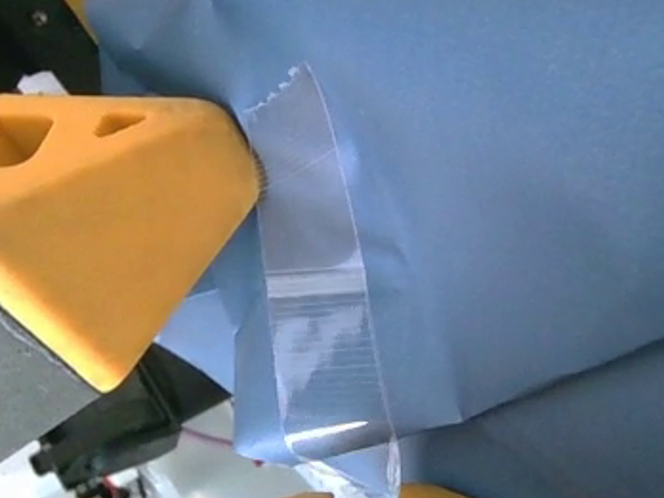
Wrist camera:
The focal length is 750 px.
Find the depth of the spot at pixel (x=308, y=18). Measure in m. 0.090
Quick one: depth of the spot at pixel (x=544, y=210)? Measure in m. 0.074
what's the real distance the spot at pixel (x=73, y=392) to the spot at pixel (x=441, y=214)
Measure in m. 0.058
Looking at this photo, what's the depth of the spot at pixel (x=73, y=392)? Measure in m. 0.105
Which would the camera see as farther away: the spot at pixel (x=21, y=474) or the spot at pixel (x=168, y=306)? spot at pixel (x=21, y=474)
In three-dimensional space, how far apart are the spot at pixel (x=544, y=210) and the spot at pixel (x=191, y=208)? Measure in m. 0.048
